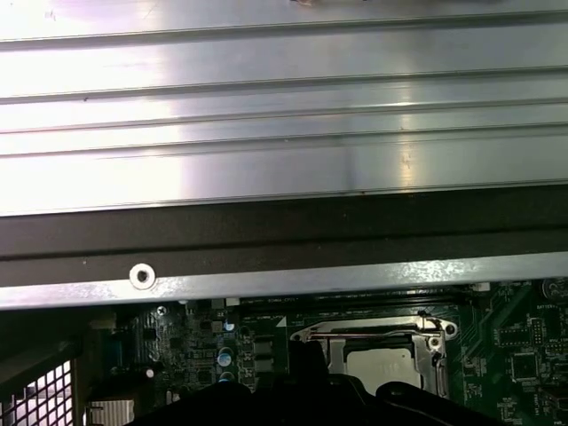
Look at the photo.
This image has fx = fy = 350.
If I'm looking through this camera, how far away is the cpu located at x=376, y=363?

20.7 cm from the camera.

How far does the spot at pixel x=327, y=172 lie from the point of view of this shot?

It's roughly 24.6 cm from the lens.

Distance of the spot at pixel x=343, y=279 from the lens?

Close to 6.8 cm.

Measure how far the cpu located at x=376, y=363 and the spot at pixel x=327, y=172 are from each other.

About 12.7 cm.

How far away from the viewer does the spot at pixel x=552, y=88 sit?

24.4 cm from the camera.

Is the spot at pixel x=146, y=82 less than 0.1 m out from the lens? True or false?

false

